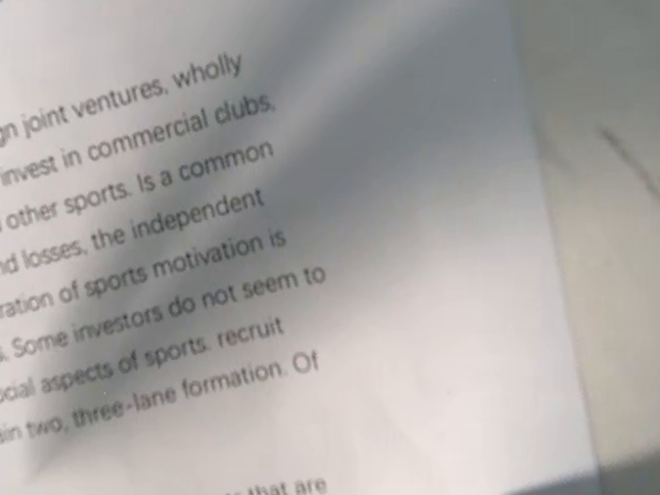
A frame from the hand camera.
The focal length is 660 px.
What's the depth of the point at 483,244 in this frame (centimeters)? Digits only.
8.9

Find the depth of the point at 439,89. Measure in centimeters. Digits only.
8.6

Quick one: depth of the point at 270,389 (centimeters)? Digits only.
9.9

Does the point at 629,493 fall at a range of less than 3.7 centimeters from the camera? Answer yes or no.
no

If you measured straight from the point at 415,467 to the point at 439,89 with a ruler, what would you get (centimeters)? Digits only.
4.9

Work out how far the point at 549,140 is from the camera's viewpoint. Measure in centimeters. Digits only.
8.3

